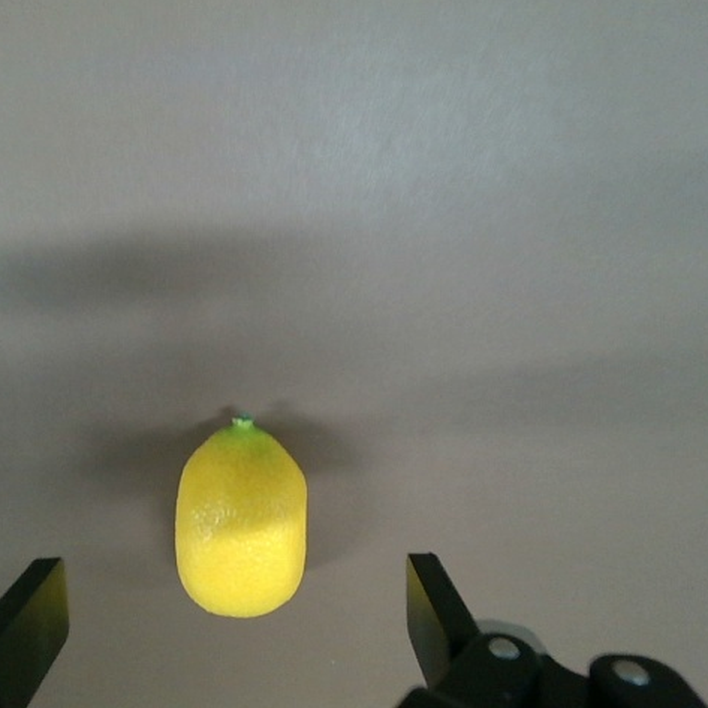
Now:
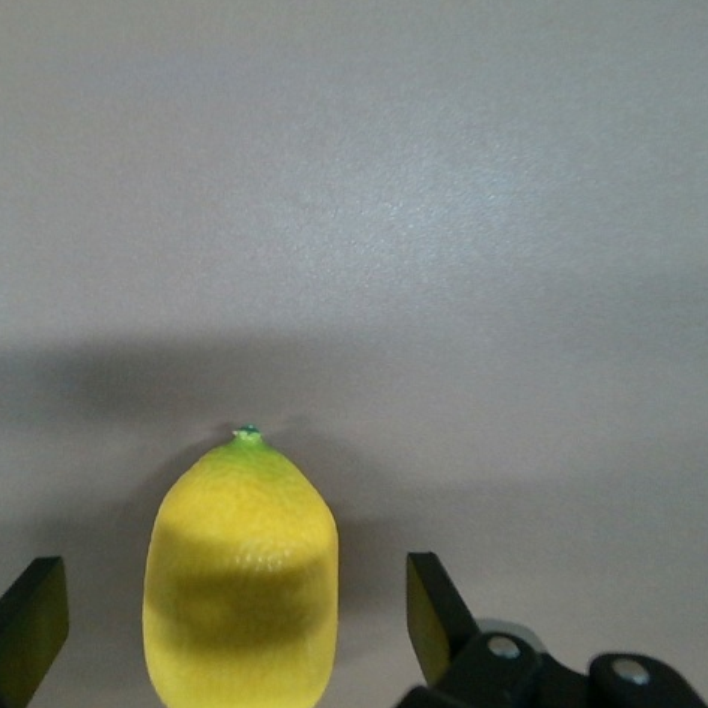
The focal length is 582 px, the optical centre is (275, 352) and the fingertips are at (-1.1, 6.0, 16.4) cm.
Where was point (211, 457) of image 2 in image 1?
[217, 438]
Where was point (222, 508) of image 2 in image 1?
[227, 476]
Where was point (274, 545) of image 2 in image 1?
[262, 502]
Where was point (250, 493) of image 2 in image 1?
[245, 465]
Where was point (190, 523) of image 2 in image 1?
[205, 487]
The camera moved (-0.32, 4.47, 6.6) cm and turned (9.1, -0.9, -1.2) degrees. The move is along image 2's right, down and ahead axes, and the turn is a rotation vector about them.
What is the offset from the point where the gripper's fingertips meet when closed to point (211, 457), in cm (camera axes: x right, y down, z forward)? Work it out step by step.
Match in image 1: (217, 438)
Lens distortion: small
Without the rotation = (217, 438) rotated by (-9.1, 0.9, 1.2) degrees = (221, 534)
Shift in y = 534 - 457 = 77 px
Pixels from centre = 534 - 352 = 182 px
Depth = (focal length * move down - pixels from centre * move ahead) / shift = (582 * 4.47 - 182 * 6.6) / 77 = (2601.54 - 1201.2) / 77 = 1400.34 / 77 = 18.2 cm
Right of the camera = (x - centre x) * depth / focal length = (211 - 275) * 18.2 / 582 = -2.0 cm
Down from the camera = (y - centre y) * depth / focal length = (457 - 352) * 18.2 / 582 = 3.3 cm
Offset = (right, down, depth) - fingertips = (-2.0, 3.3, 18.2) - (-1.1, 6.0, 16.4) = (-0.9, -2.7, 1.8) cm
If I closed now, would that point be between the fingertips? no
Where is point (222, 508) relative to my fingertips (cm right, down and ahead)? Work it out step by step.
Match in image 1: (227, 476)
Lens distortion: small
Without the rotation = (227, 476) rotated by (-9.1, 0.9, 1.2) degrees = (230, 576)
Shift in y = 576 - 508 = 68 px
Pixels from centre = 576 - 352 = 224 px
Depth = (focal length * move down - pixels from centre * move ahead) / shift = (582 * 4.47 - 224 * 6.6) / 68 = (2601.54 - 1478.4) / 68 = 1123.14 / 68 = 16.5 cm
Right of the camera = (x - centre x) * depth / focal length = (222 - 275) * 16.5 / 582 = -1.5 cm
Down from the camera = (y - centre y) * depth / focal length = (508 - 352) * 16.5 / 582 = 4.4 cm
Offset = (right, down, depth) - fingertips = (-1.5, 4.4, 16.5) - (-1.1, 6.0, 16.4) = (-0.4, -1.6, 0.1) cm
If I closed now, would that point be between the fingertips? maybe
